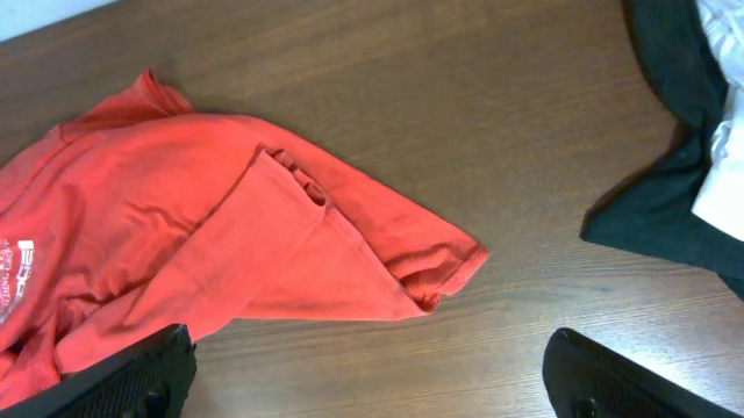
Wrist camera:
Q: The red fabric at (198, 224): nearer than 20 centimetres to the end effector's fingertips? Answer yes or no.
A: no
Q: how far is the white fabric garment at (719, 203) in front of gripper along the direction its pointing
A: 22.8 centimetres
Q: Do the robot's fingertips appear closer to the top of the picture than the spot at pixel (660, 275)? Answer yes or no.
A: no
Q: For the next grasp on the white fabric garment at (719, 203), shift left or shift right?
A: right
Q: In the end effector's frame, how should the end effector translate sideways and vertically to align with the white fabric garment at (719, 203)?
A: right: 30.4 centimetres / down: 6.1 centimetres
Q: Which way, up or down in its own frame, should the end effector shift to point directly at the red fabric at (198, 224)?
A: down
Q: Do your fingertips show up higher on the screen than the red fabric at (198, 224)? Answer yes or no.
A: no
